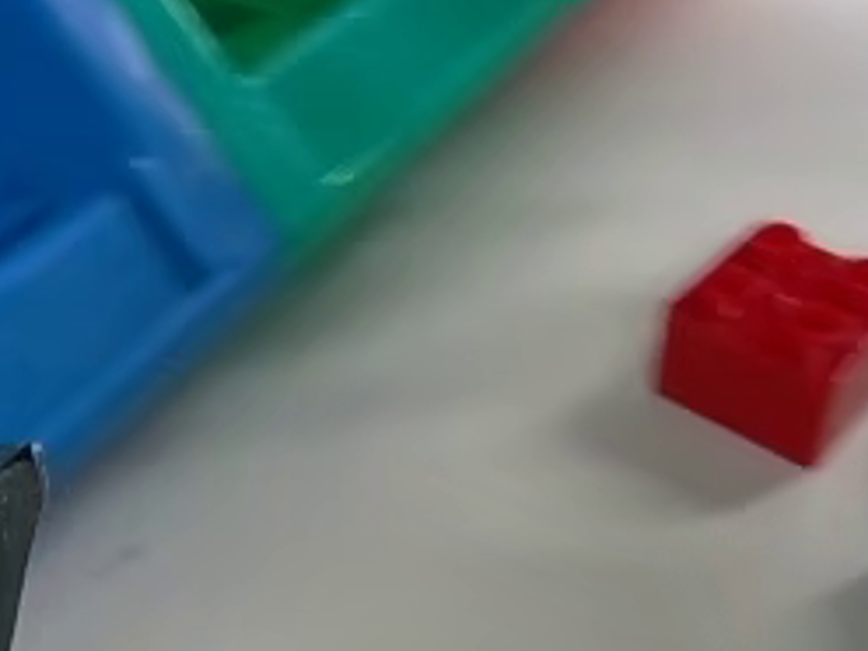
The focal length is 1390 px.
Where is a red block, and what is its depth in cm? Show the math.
Pixel: (785, 337)
Edge pixels: (736, 432), (825, 253)
Size in the image = sqrt((825 - 736)**2 + (432 - 253)**2) = 200 px
Physical size ~ 3.4 cm
Distance from the camera = focal length * physical size / size in the image = 1390 * 3.4 / 200 = 23.6 cm
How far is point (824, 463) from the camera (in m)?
0.230
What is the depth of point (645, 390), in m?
0.243
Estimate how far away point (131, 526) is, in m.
0.221
